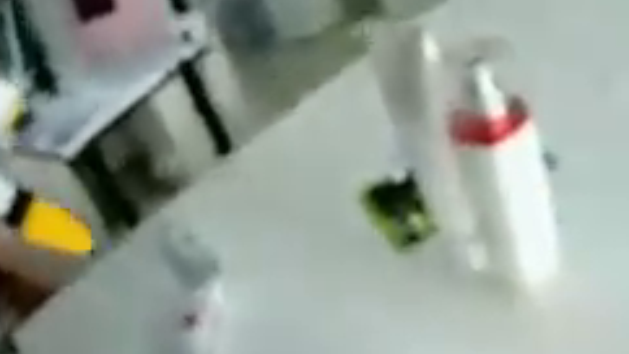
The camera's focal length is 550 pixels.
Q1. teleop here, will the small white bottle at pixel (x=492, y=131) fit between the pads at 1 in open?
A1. No.

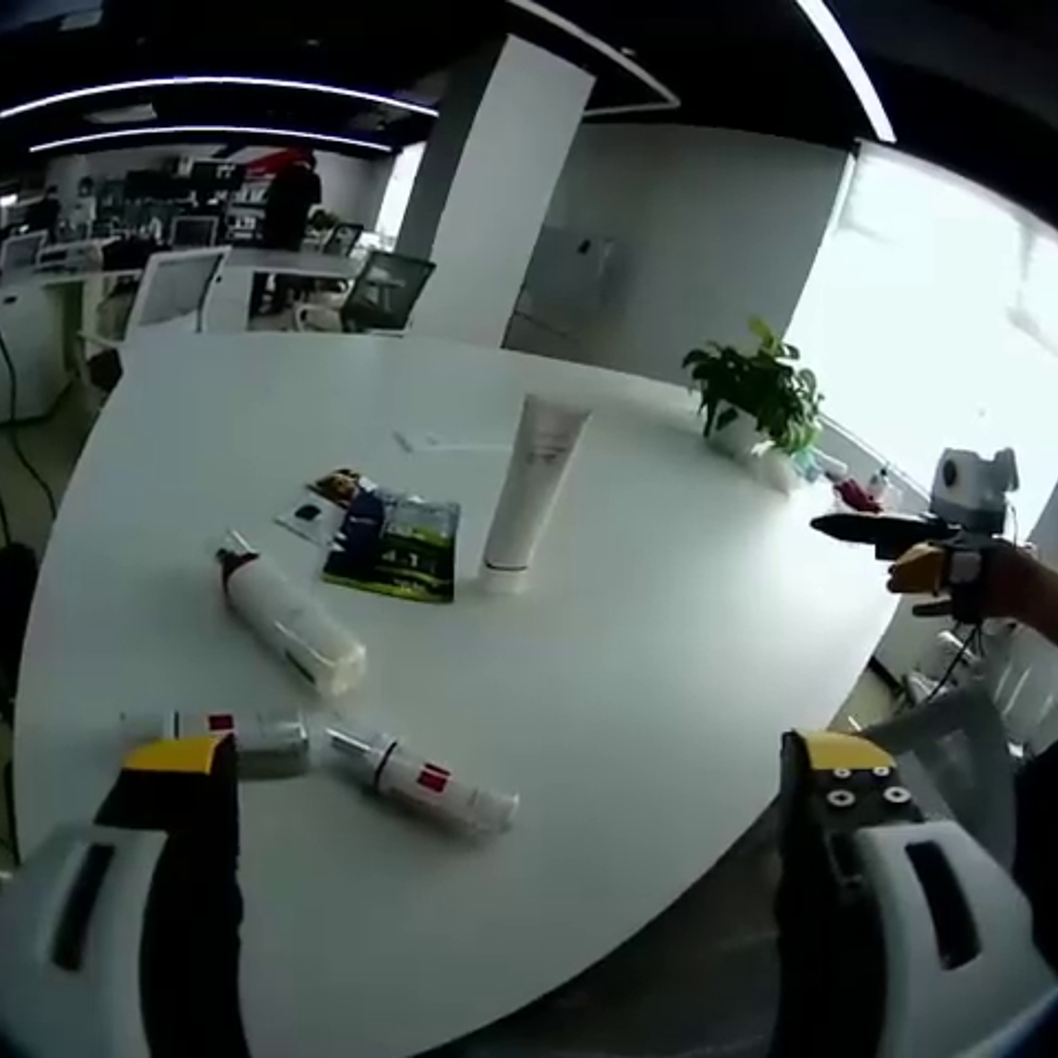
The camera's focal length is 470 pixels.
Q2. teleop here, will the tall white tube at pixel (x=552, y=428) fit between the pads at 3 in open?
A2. Yes.

